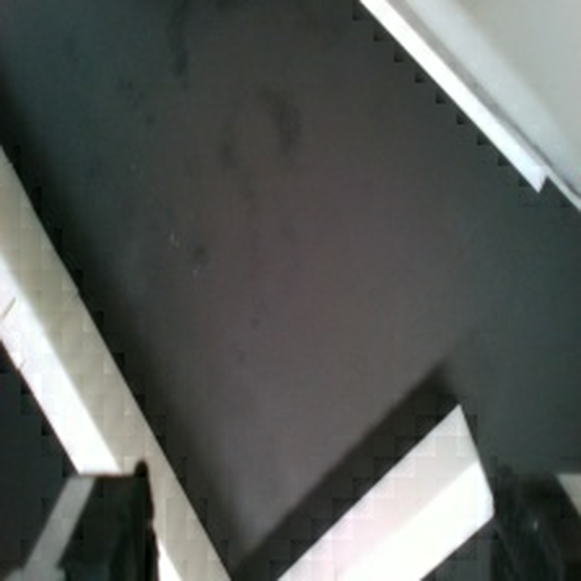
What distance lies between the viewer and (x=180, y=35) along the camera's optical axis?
197mm

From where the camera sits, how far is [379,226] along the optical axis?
8.25 inches

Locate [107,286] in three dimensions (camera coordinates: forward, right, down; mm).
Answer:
(226, -103, 0)

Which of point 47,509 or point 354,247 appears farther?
point 47,509

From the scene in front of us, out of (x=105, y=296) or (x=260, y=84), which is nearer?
(x=260, y=84)

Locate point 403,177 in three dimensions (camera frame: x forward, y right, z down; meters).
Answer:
(0.204, 0.054, -0.030)

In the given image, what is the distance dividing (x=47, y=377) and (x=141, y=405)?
0.051 metres

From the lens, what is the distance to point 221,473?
0.804 ft

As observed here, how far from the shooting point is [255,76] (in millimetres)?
199

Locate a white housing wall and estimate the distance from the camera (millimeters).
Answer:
(390,507), 225 millimeters

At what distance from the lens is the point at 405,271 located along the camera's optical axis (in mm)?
213

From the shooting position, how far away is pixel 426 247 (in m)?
0.210

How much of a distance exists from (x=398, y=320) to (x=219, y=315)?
97mm

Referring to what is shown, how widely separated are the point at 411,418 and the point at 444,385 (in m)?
0.021

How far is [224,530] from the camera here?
0.830 feet

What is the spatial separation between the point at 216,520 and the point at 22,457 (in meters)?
0.122

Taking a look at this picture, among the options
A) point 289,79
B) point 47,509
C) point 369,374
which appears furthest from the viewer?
point 47,509

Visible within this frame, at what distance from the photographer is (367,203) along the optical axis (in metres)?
0.208
